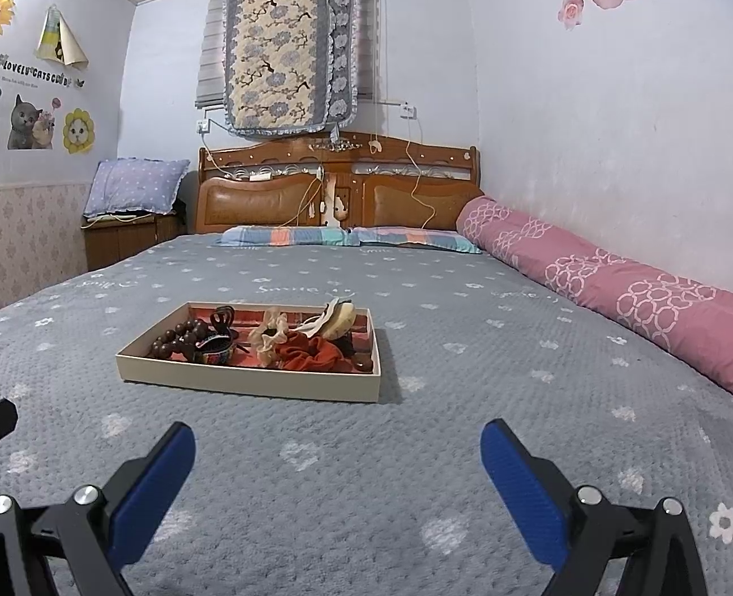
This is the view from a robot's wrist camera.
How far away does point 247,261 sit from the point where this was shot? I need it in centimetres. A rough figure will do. 120 cm
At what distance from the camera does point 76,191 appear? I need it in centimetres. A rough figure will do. 152 cm
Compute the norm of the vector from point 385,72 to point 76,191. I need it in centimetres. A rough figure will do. 211 cm
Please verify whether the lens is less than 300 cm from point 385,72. Yes
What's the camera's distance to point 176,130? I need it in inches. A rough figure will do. 76 in
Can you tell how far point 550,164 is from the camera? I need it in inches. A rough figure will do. 52 in
